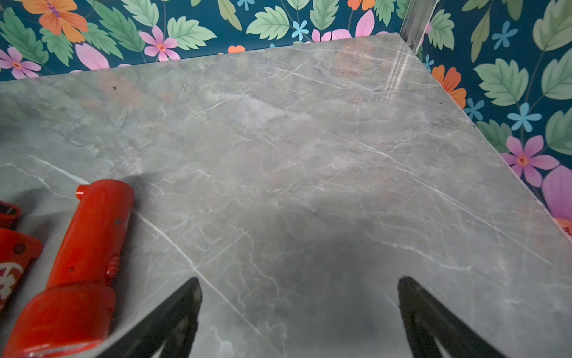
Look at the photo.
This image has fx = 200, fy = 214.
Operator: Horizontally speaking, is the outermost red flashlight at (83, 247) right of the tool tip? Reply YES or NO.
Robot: NO
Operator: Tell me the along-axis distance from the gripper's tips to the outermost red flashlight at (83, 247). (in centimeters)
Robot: To be level with the outermost red flashlight at (83, 247), the gripper must still advance 5.0 centimeters.
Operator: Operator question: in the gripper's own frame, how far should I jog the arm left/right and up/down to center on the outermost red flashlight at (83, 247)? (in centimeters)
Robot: To center the outermost red flashlight at (83, 247) on the tool axis, the gripper moves 16.3 centimeters left and 2.7 centimeters down.
